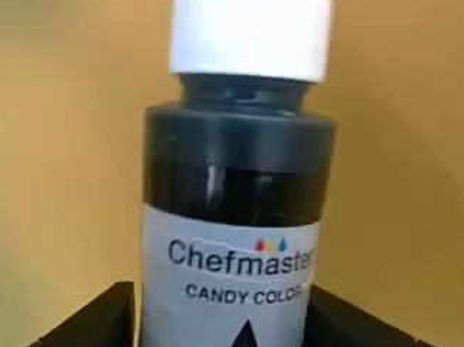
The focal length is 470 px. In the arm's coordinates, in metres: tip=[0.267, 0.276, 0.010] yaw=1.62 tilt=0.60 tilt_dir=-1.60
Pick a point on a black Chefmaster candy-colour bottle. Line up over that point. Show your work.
Black Chefmaster candy-colour bottle: at (231, 259)
Going straight down, the gripper lands at: (224, 311)
Gap right in the picture ≈ 0.013 m
Gap up in the picture ≈ 0.022 m
Picture right, in the arm's axes = (cos(yaw), sin(yaw)) = (cos(1.62), sin(1.62)) = (-0.049, 0.999)
Picture up, in the arm's axes = (-sin(yaw), cos(yaw)) = (-0.999, -0.049)
Move = gap right · picture right + gap up · picture up = 0.013 · (-0.049, 0.999) + 0.022 · (-0.999, -0.049) = (-0.023, 0.012) m
Goal = tip + move = (0.267, 0.276) + (-0.023, 0.012) = (0.244, 0.288) m
Length of the move = √((-0.023)² + 0.012²) = 0.026 m
Already lined up (within 0.02 m)? 0.026 ≥ 0.02, so no
